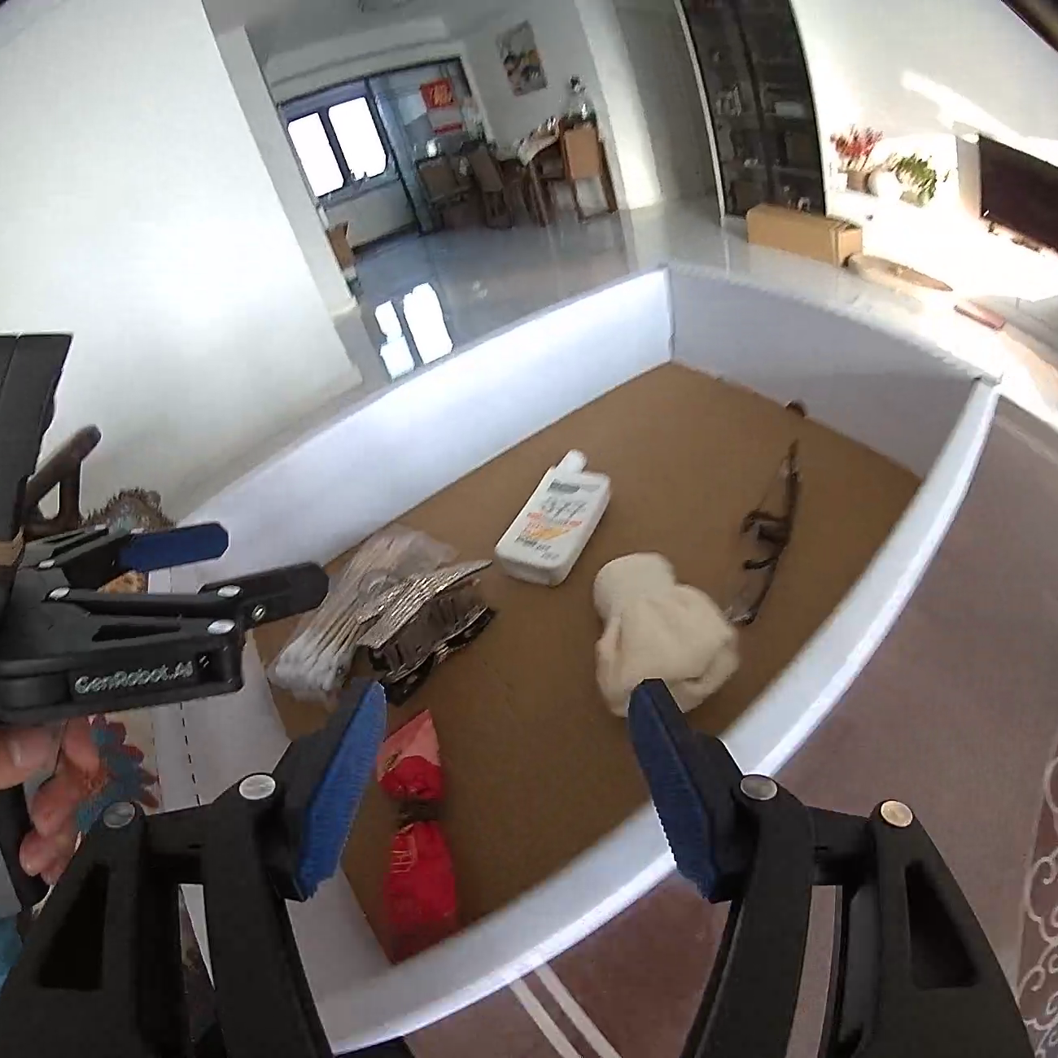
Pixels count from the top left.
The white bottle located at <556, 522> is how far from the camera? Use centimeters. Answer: 27.8 centimeters.
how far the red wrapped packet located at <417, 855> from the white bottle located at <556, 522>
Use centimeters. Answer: Estimated: 18.6 centimeters.
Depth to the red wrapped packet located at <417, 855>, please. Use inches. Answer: Close to 7.3 inches.
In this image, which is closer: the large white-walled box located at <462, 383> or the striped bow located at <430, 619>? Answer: The striped bow is in front.
